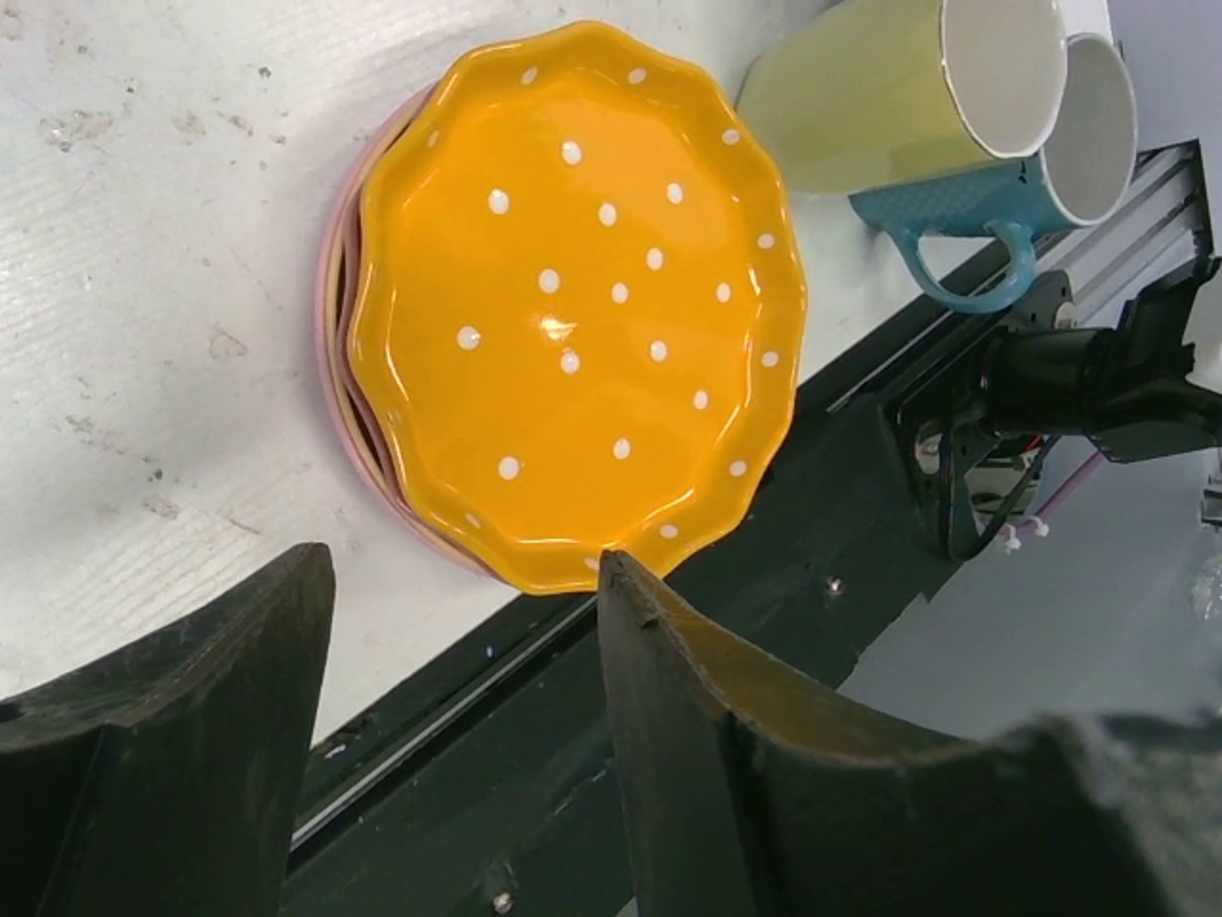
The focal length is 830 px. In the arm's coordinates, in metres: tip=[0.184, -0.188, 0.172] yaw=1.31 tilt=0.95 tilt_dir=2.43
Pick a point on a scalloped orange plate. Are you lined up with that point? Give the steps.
Scalloped orange plate: at (577, 325)
Where the gripper would land, going straight down: (239, 490)
Error right in the picture ≈ 0.109 m
Error up in the picture ≈ 0.059 m
Picture right, in the arm's axes = (cos(yaw), sin(yaw)) = (cos(1.31), sin(1.31)) = (0.258, 0.966)
Picture up, in the arm's axes = (-sin(yaw), cos(yaw)) = (-0.966, 0.258)
Move = error right × picture right + error up × picture up = 0.109 × (0.258, 0.966) + 0.059 × (-0.966, 0.258) = (-0.029, 0.121) m
New position = tip + move = (0.184, -0.188) + (-0.029, 0.121) = (0.155, -0.067) m
Length of the move = √((-0.029)² + 0.121²) = 0.124 m
Lined up (within 0.02 m)? 0.124 ≥ 0.02, so no
